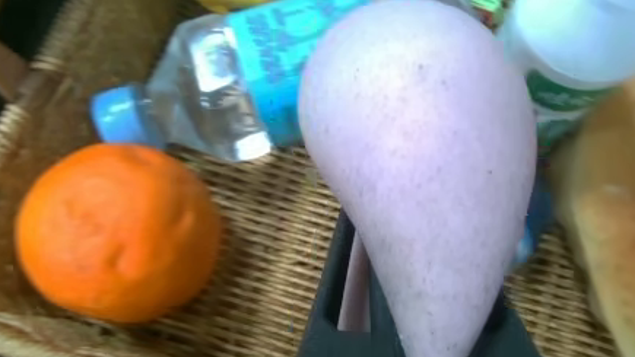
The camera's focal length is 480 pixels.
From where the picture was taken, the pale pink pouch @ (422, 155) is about 84 millimetres away.
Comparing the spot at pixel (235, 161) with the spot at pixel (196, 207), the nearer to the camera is the spot at pixel (196, 207).
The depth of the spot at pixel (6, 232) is 196 millimetres.
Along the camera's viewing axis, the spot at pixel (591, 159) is 200 millimetres out.
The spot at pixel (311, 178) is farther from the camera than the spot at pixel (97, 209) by 76 millimetres.
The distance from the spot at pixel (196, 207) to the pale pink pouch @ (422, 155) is 124 millimetres.
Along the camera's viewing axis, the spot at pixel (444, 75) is 89 millimetres out.
